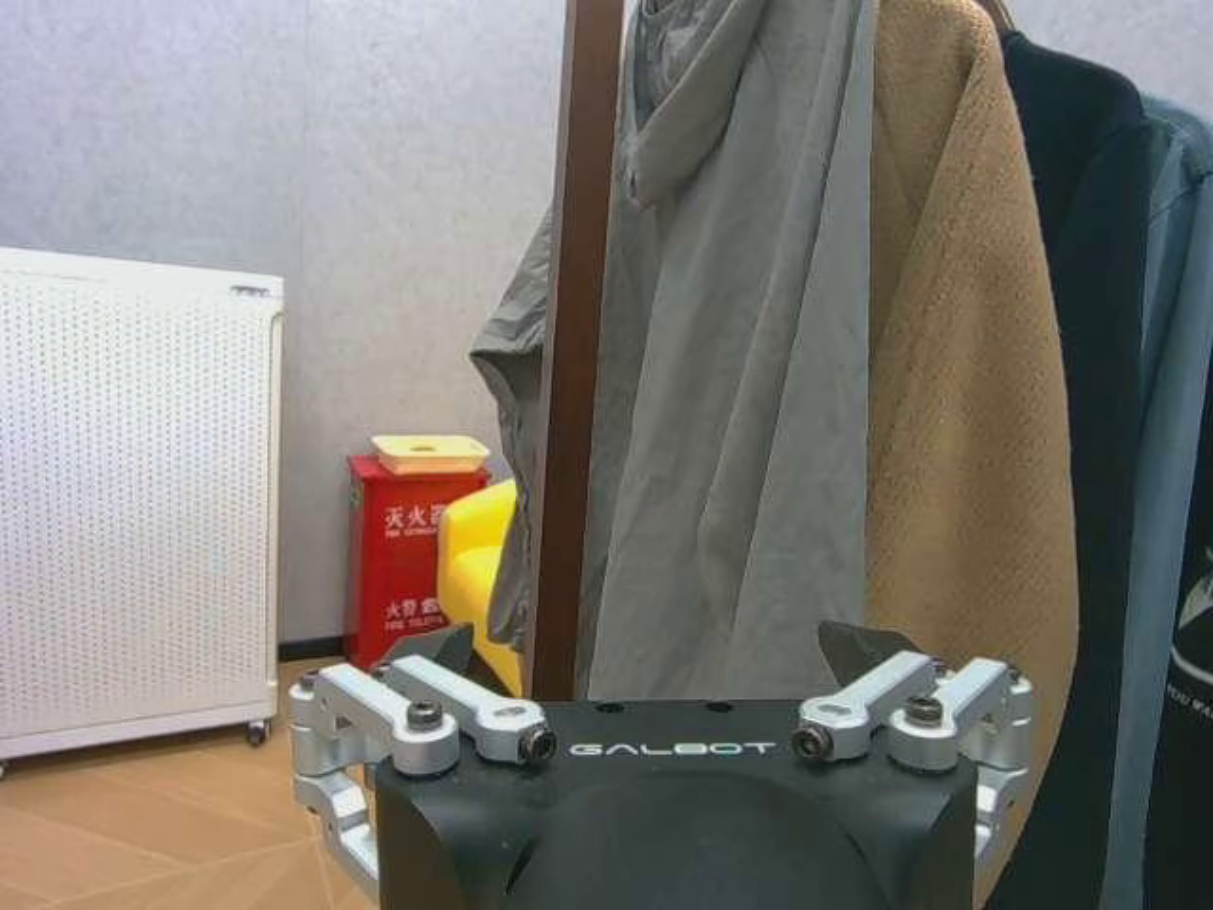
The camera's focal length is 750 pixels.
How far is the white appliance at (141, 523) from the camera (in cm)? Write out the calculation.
Physical size ~ 96.8 cm
Edges: (141, 264), (141, 736)
Size in pixels = 736 - 264 = 472 px
Distance = focal length * physical size / size in pixels = 750 * 96.8 / 472 = 153.8 cm
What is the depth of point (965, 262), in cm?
39.7
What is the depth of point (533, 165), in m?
2.134
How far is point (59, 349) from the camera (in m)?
1.357
